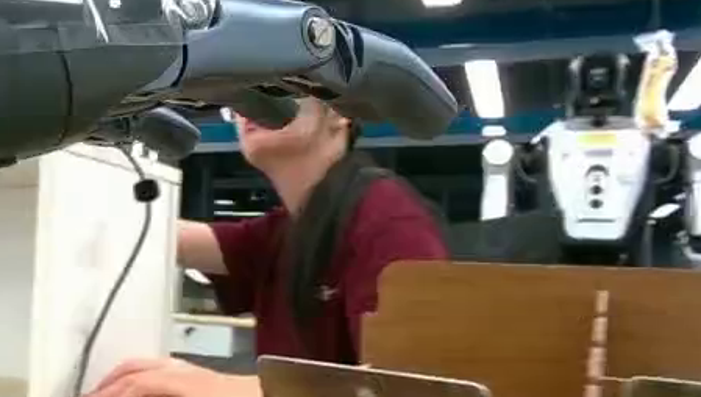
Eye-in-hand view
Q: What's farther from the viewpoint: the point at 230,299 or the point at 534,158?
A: The point at 534,158.
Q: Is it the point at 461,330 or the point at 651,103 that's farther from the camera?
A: Farther: the point at 651,103
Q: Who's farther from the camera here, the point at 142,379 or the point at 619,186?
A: The point at 619,186 is the farther one.
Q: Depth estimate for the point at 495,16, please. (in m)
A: I'd say 3.90 metres.
